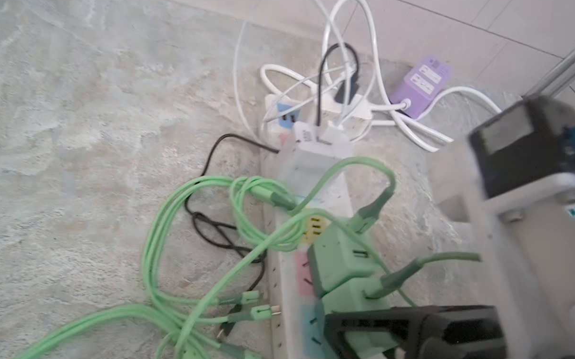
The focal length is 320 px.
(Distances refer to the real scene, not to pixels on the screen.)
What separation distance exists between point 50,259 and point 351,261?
0.208m

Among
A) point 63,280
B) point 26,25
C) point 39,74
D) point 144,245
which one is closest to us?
point 63,280

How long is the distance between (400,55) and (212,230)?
522 mm

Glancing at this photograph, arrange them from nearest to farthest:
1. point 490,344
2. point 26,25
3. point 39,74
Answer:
point 490,344 < point 39,74 < point 26,25

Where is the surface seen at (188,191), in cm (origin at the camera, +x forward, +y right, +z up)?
(27.5, -8.9, -1.1)

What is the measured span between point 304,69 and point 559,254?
405 millimetres

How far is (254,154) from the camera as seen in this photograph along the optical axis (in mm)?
342

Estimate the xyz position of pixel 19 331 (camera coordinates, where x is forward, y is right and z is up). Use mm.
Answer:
(169, -166, -87)

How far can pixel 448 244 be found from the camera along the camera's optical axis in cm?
37.7

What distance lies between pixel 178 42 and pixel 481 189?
381 mm

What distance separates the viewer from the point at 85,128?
10.95 inches

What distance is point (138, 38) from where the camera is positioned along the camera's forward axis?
0.383 m

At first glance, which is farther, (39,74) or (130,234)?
(39,74)

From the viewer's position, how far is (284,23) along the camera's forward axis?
1.817ft

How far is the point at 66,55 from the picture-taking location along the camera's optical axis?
32.2cm

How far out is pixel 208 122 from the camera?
0.343m

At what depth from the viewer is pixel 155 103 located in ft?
1.082

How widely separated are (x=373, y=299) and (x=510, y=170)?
102mm

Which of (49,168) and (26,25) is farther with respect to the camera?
(26,25)

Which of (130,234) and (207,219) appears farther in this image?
(207,219)

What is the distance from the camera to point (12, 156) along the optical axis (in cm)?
23.5

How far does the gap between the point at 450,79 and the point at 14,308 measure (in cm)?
71.0

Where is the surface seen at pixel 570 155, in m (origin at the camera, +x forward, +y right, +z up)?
(0.123, 0.094, 0.006)
